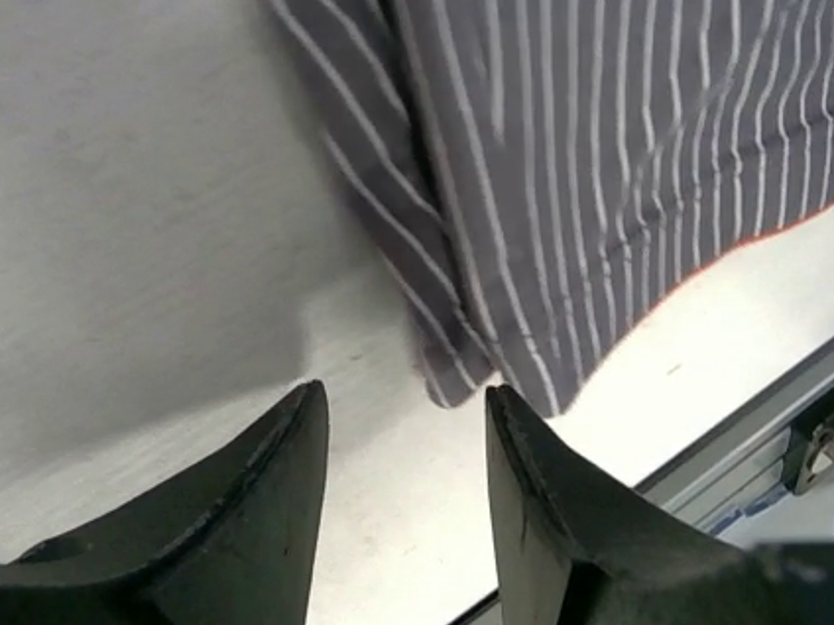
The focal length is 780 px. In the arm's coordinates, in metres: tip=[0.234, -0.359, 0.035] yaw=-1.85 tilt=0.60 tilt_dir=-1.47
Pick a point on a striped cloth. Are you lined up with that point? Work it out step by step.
Striped cloth: pixel (598, 54)
Where the gripper would land if lowered straight down: (363, 341)
Offset right in the image ≈ 0.053 m
Offset up in the image ≈ 0.052 m
Image right, in the arm's axes = (cos(yaw), sin(yaw)) = (cos(-1.85), sin(-1.85)) = (-0.276, -0.961)
Image up, in the arm's axes = (-sin(yaw), cos(yaw)) = (0.961, -0.276)
Move = offset right × image right + offset up × image up = 0.053 × (-0.276, -0.961) + 0.052 × (0.961, -0.276) = (0.035, -0.065) m
New position = tip + move = (0.234, -0.359) + (0.035, -0.065) = (0.269, -0.424) m
Length of the move = √(0.035² + (-0.065)²) = 0.074 m
Lined up (within 0.02 m)? 0.074 ≥ 0.02, so no
